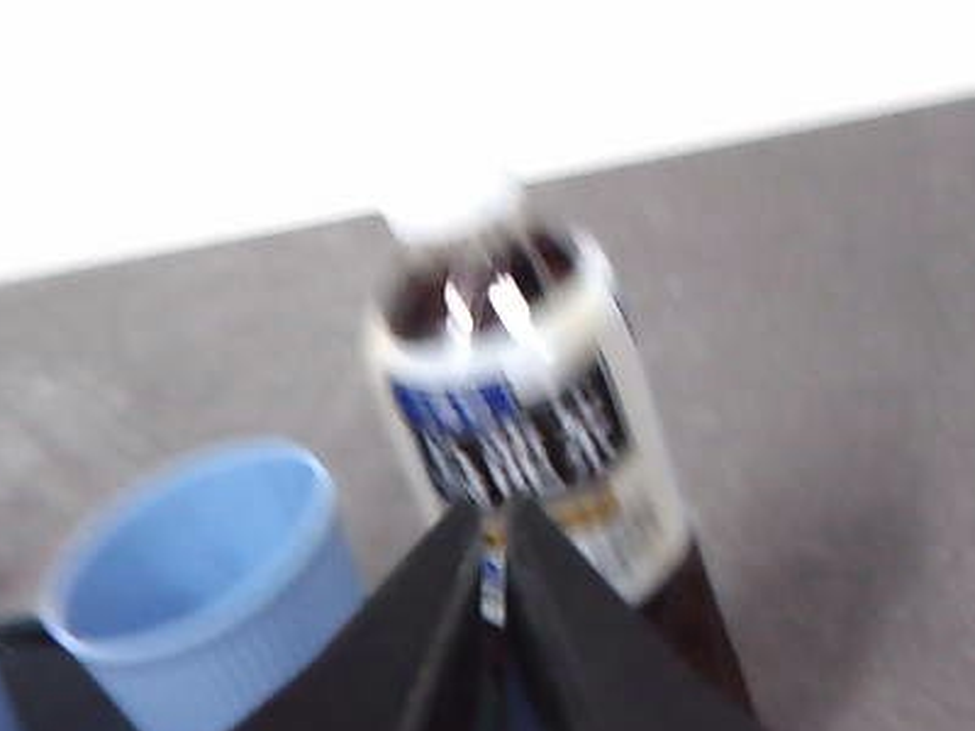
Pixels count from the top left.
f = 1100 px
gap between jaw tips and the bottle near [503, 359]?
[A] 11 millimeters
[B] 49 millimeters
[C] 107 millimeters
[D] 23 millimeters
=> [C]
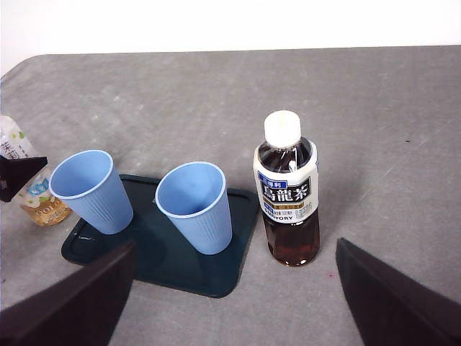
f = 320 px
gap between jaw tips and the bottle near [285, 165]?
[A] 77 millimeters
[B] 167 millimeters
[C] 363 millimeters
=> [B]
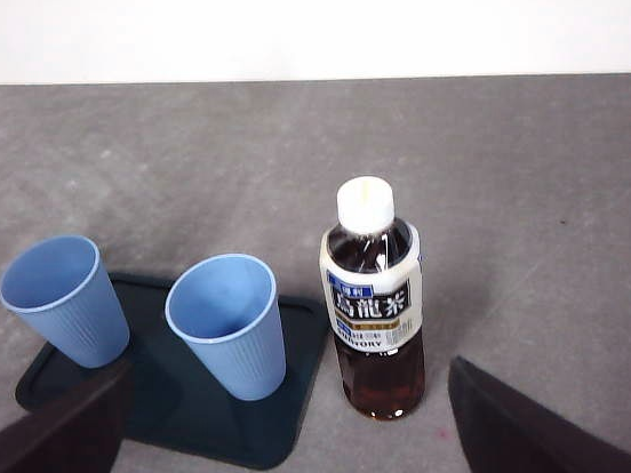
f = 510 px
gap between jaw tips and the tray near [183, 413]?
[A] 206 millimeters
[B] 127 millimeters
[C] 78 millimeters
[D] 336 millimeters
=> [D]
